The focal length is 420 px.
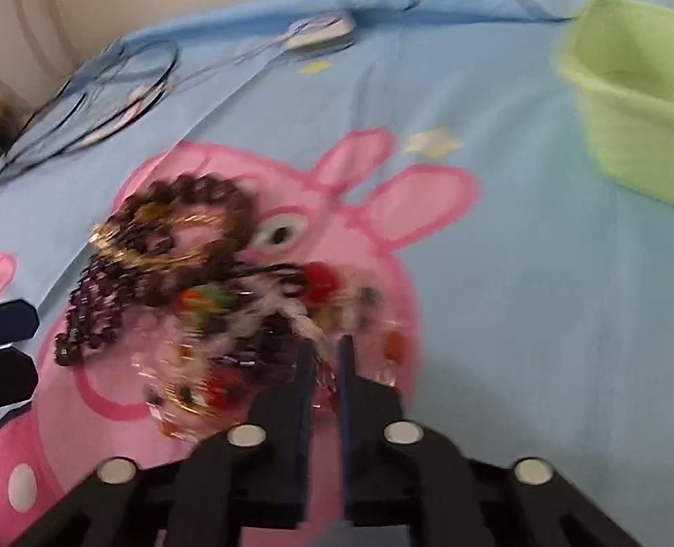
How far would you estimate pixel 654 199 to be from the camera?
0.479ft

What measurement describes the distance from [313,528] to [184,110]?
31.9 centimetres

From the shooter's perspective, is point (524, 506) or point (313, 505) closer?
point (524, 506)

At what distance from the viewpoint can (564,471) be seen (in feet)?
0.32

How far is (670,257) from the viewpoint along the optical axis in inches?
5.00

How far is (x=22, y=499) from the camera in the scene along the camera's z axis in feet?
0.41

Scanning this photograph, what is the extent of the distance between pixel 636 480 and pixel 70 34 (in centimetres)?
86.3

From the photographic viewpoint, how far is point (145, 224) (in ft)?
0.63

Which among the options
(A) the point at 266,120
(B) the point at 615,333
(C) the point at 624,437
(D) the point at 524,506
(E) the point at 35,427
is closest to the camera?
(D) the point at 524,506

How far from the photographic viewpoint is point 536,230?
154 mm

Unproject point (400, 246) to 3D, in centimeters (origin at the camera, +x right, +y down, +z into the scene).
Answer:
(2.5, -1.1, 16.6)

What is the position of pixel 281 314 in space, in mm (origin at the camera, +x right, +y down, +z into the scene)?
(-19, 14, 140)

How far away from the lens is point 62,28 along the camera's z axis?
1.733 ft

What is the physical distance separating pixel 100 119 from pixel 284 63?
216mm

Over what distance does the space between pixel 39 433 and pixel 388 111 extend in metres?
0.25

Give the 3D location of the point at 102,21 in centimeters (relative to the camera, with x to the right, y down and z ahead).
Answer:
(-37.3, -39.8, 49.7)

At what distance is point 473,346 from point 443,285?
0.03 metres

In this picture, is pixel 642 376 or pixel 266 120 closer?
pixel 642 376

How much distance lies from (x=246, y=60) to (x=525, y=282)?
0.33 metres

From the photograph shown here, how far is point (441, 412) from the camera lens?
12.0 centimetres

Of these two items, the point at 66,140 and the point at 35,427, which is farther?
the point at 66,140

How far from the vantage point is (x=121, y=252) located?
169mm

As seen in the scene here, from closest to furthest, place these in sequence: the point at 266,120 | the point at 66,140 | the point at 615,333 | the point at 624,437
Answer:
the point at 624,437
the point at 615,333
the point at 266,120
the point at 66,140
